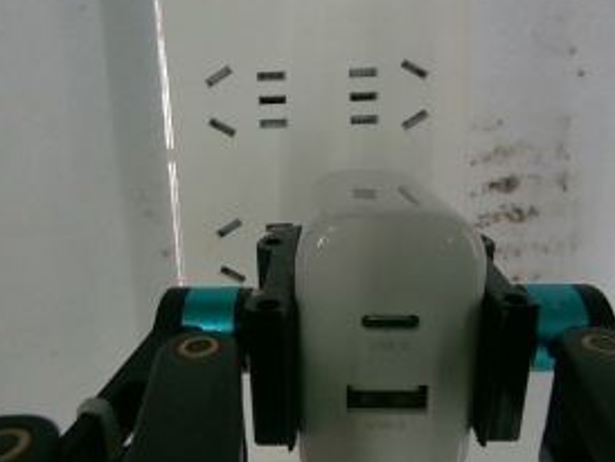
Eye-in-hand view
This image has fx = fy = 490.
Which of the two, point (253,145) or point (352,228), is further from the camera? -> point (253,145)
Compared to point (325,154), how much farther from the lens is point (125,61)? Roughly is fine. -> 23 mm
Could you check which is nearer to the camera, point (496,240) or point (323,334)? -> point (323,334)
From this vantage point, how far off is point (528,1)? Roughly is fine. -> 159 mm
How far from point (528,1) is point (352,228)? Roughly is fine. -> 129 mm
